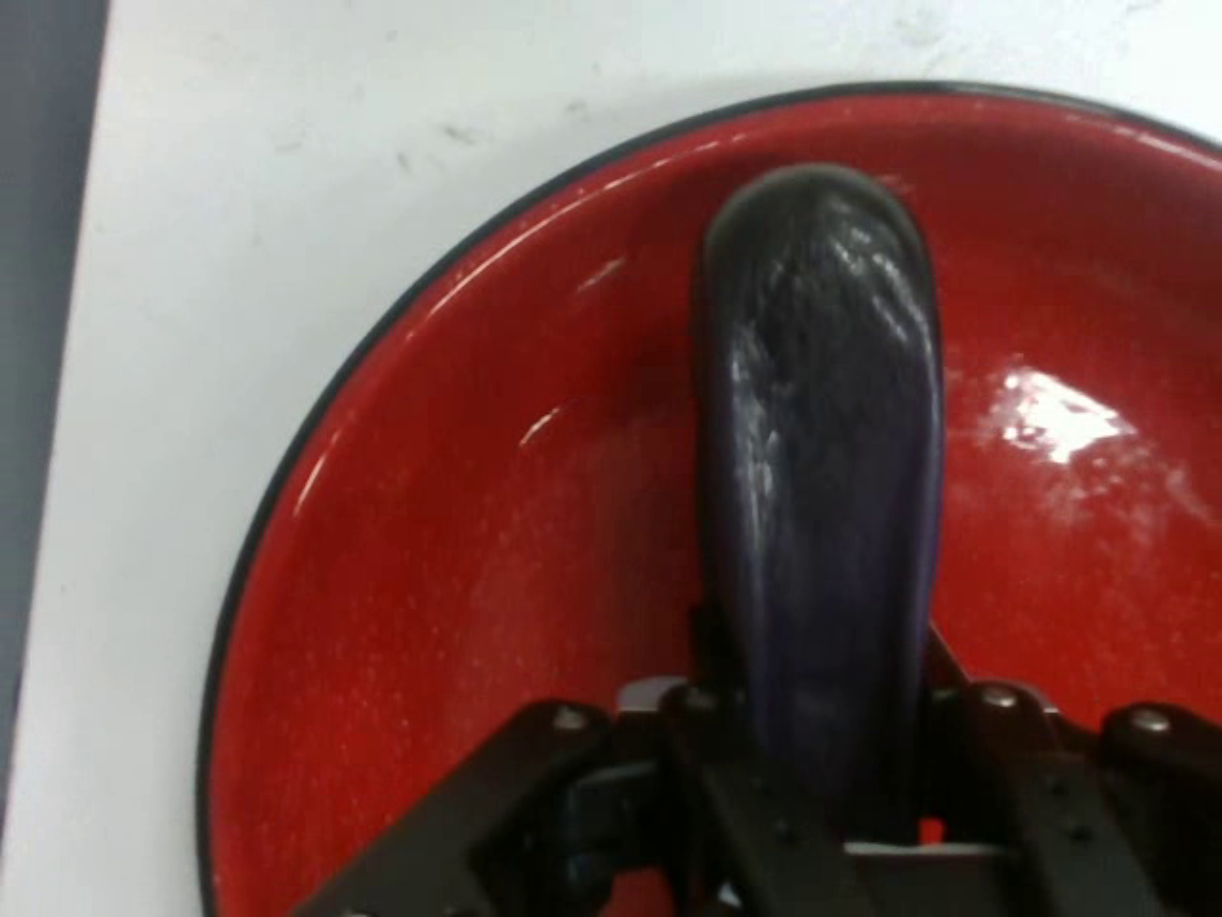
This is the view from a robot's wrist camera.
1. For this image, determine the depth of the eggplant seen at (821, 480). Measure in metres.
Maybe 0.156 metres.
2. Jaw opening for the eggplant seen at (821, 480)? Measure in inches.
Somewhere near 1.3 inches.
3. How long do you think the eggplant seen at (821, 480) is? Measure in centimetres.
My estimate is 9.0 centimetres.
